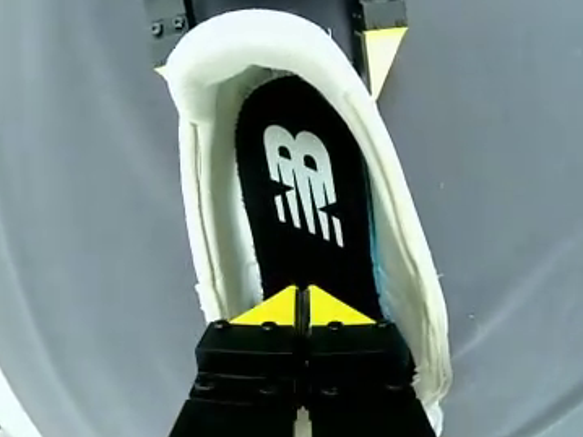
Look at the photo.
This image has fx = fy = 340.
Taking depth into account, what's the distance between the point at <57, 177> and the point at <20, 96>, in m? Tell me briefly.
The distance from the point at <57, 177> to the point at <20, 96> is 0.08 m.

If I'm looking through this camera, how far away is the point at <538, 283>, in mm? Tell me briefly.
The camera is separated from the point at <538, 283> by 186 mm.

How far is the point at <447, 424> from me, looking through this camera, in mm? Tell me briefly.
In this image, the depth of the point at <447, 424> is roughly 215 mm.

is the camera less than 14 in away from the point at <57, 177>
yes

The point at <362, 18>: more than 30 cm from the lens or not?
no

